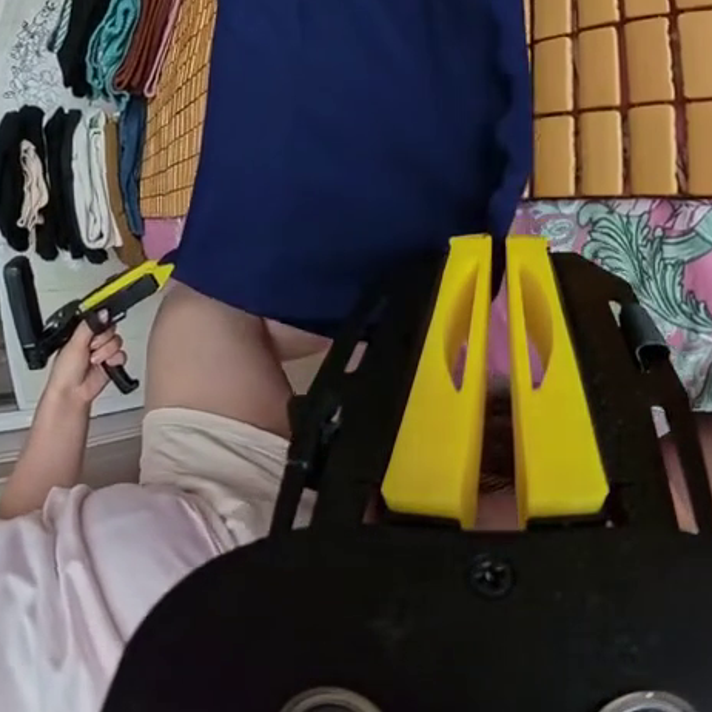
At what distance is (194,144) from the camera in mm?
516

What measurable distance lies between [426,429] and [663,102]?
152 mm

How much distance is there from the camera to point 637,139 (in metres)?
0.126

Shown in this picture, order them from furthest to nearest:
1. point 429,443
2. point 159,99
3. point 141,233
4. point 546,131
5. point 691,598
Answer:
point 141,233 > point 159,99 > point 546,131 > point 429,443 > point 691,598

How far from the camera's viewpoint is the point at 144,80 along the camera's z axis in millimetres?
683

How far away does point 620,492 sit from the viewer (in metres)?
0.057

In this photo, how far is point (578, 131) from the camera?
5.77 inches

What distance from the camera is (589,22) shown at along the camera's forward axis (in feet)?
0.407

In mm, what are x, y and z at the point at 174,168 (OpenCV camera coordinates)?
(-288, -257, 601)

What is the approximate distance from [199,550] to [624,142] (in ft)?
1.210

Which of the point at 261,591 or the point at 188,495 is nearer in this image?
the point at 261,591

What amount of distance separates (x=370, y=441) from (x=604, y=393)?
0.137ft

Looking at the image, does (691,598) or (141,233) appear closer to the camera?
(691,598)

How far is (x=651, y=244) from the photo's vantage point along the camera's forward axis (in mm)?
139

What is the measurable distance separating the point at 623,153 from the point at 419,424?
14.2 cm

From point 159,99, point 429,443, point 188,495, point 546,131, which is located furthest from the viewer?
point 159,99

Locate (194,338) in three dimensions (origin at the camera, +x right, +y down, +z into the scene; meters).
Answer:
(-0.195, -0.014, 0.525)

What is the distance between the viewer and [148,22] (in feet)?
1.920

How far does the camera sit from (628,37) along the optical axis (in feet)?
0.373

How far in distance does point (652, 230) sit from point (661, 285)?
2.3cm

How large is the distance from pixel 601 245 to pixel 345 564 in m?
0.161

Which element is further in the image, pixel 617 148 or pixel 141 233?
pixel 141 233

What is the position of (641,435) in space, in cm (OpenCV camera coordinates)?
(4.5, 1.6, 6.1)
